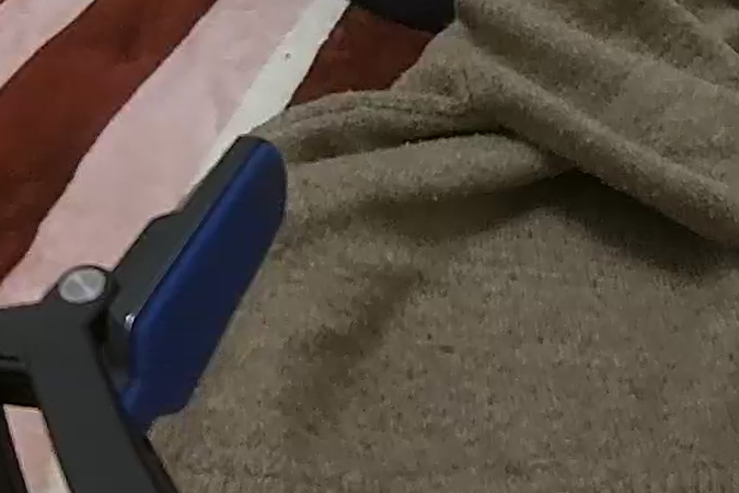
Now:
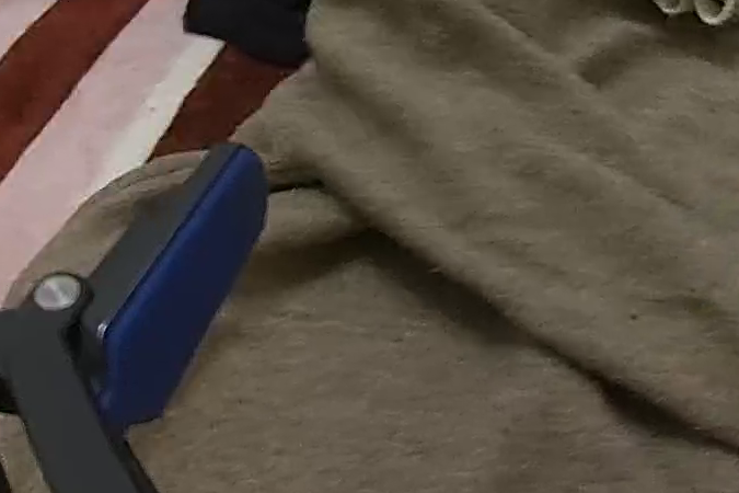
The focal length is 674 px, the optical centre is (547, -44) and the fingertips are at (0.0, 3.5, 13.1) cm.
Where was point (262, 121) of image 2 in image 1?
[439, 65]
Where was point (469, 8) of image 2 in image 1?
out of view
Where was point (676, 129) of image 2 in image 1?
out of view
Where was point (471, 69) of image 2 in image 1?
[630, 36]
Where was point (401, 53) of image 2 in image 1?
[563, 16]
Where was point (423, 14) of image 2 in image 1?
out of view
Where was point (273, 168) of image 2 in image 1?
[454, 112]
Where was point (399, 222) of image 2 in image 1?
[591, 169]
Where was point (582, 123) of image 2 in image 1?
[737, 90]
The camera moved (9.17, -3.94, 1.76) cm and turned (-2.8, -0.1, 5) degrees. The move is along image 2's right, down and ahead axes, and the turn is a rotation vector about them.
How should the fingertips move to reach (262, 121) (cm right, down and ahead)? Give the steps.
In image 1: (439, 65)
Lens distortion: too large to triangulate
Depth ≈ 31.2 cm
Right of the camera ≈ -14.5 cm
Down from the camera ≈ 8.3 cm
From the fingertips = (right, down, depth) − fingertips = (-14.5, 8.3, 31.2) − (0.0, 3.5, 13.1) = (-14.5, 4.8, 18.1) cm
Would the fingertips close on that exact spot? no
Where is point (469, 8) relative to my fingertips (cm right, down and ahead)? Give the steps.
In image 1: out of view, so can't triangulate
Depth ≈ 36.3 cm
Right of the camera = (x − centre x) × depth / focal length = (469 − 547) × 36.3 / 674 = -4.2 cm
Down from the camera = (y − centre y) × depth / focal length = (8 − (-44)) × 36.3 / 674 = 2.8 cm
From the fingertips = (right, down, depth) − fingertips = (-4.2, 2.8, 36.3) − (0.0, 3.5, 13.1) = (-4.2, -0.7, 23.2) cm
Would the fingertips close on that exact spot? no
